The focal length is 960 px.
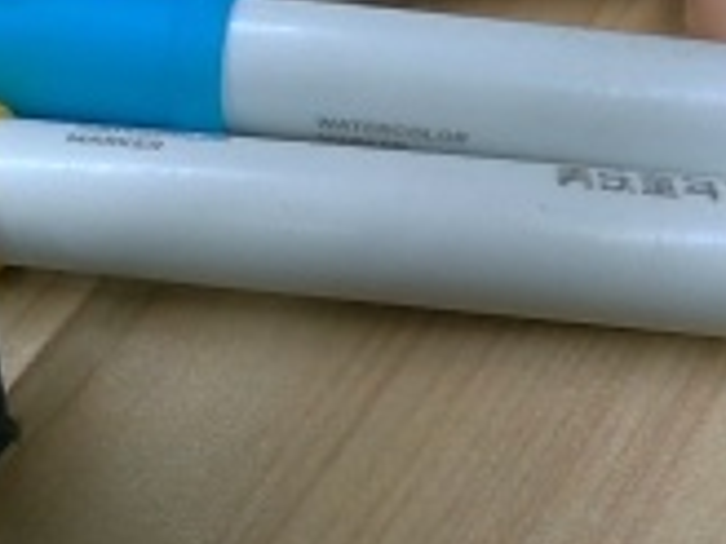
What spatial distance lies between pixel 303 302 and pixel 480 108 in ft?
0.09

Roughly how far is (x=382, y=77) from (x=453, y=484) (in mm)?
40

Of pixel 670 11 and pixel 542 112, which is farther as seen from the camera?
pixel 670 11

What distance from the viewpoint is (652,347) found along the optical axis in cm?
9.7

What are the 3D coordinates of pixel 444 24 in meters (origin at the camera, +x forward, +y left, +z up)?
(0.096, -0.008, 0.025)

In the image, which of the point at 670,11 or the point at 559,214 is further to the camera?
the point at 670,11

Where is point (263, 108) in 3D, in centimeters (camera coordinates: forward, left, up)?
(9.4, 1.0, 1.6)

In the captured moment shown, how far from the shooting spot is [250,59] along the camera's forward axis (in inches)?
3.68

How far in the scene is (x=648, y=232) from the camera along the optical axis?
0.09 m

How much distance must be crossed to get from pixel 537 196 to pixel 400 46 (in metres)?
0.02

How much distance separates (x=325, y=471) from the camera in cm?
9.3

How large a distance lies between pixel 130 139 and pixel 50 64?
1.3cm

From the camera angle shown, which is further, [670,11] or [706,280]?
[670,11]

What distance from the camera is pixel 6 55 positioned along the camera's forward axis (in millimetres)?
95

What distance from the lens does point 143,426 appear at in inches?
3.75

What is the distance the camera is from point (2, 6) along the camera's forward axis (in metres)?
0.10

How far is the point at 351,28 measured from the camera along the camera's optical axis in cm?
9.4

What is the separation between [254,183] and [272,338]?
18 millimetres

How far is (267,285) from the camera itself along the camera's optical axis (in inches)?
3.60

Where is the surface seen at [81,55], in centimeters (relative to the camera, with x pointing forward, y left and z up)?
(9.5, 2.7, 2.1)
